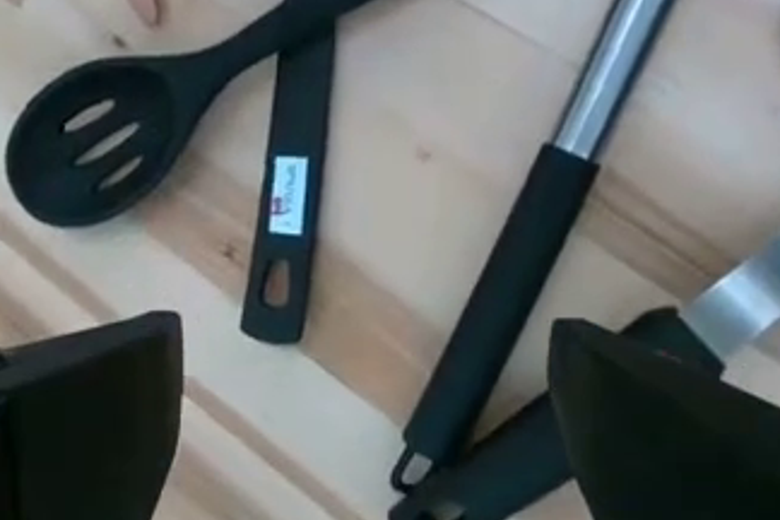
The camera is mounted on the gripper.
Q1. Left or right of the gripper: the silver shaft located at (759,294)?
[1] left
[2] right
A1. 2

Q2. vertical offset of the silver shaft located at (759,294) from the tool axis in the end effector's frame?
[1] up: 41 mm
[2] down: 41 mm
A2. 2

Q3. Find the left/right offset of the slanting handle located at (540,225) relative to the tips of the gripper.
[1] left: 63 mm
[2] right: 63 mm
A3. 2

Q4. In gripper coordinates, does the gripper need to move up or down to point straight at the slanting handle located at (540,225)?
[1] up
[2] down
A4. 2

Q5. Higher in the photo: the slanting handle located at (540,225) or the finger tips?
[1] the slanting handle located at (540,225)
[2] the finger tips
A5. 1

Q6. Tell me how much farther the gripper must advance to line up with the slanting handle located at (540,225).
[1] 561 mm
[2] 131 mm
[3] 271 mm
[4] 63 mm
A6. 2

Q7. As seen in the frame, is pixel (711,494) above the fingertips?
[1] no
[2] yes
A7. 1

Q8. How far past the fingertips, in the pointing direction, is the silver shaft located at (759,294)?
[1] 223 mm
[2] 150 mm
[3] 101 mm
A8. 3

